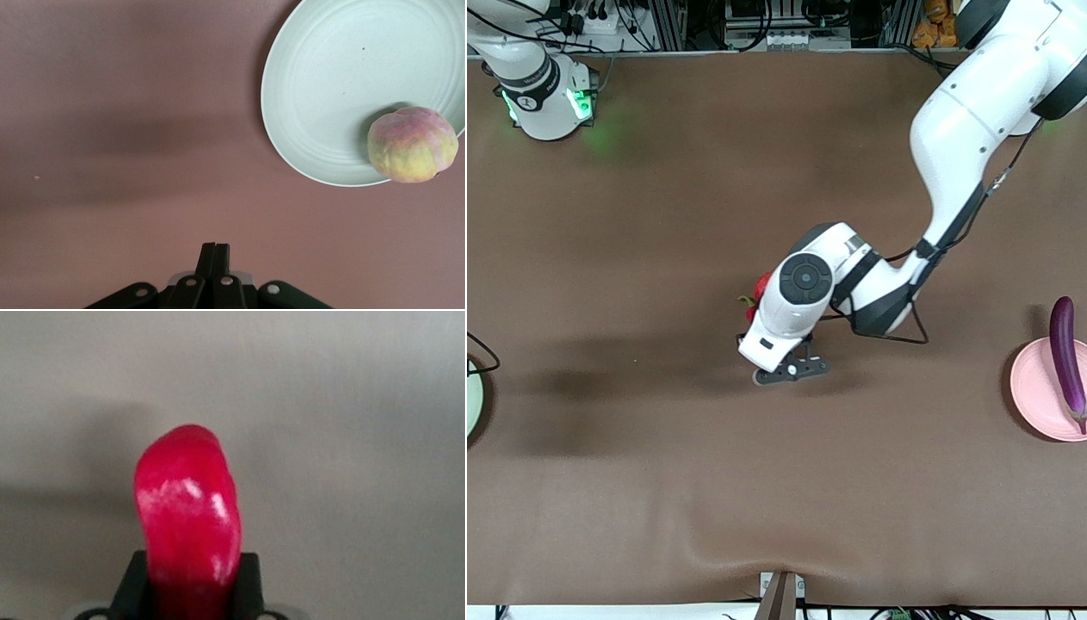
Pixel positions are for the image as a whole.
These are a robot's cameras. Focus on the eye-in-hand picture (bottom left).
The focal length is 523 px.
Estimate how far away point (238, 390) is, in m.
0.19
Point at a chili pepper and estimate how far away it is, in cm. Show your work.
Pixel: (186, 529)
Edges: (148, 576), (235, 572)
Size in pixels = sqrt((235 - 148)**2 + (576 - 572)**2) = 87 px
Real size ~ 2.3 cm
Depth = focal length * real size / size in pixels = 523 * 2.3 / 87 = 13.8 cm
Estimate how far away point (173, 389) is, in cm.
18.5
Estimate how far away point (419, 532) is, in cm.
21.2
